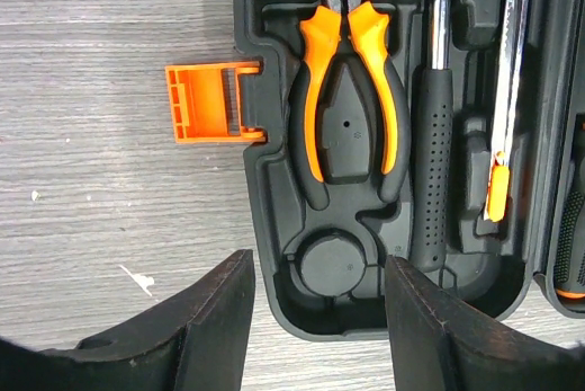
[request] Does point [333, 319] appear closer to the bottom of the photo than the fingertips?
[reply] Yes
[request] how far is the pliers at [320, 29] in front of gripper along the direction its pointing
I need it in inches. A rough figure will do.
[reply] Approximately 4 in
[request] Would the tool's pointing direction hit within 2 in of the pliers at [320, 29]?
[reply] Yes
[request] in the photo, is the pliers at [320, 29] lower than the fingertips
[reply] No
